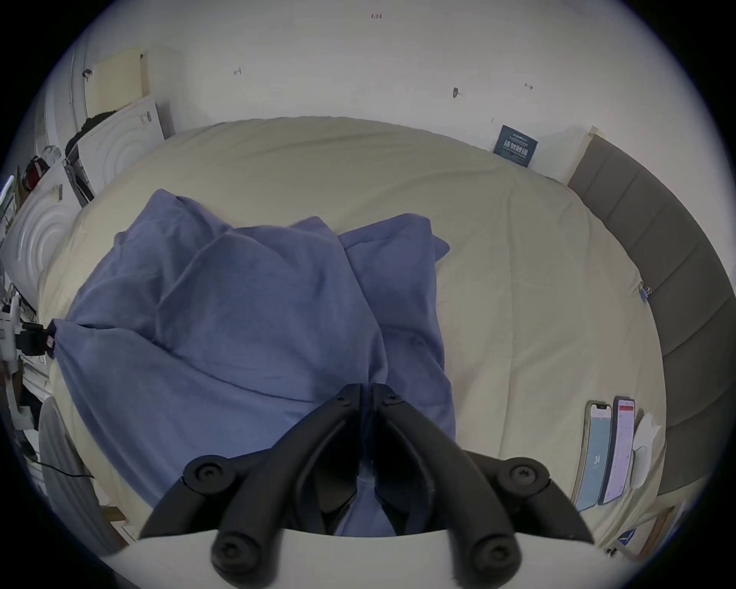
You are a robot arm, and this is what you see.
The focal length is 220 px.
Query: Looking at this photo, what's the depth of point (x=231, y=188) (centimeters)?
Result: ~29 centimeters
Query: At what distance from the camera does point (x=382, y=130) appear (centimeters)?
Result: ~52 centimeters
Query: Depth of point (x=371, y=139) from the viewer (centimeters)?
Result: ~45 centimeters
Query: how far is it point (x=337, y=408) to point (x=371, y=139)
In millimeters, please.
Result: ~567 millimeters
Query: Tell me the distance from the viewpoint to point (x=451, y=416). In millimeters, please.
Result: ~141 millimeters
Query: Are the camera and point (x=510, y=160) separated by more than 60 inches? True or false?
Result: false
